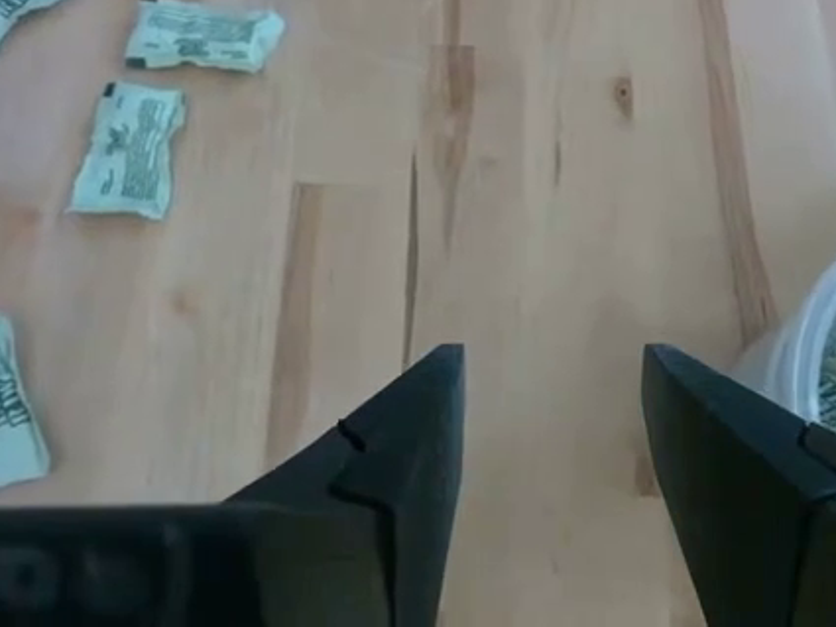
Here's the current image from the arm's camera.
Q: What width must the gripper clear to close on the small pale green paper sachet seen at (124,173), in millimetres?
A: 29 mm.
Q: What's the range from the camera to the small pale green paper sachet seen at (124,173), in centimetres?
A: 23.1 cm.
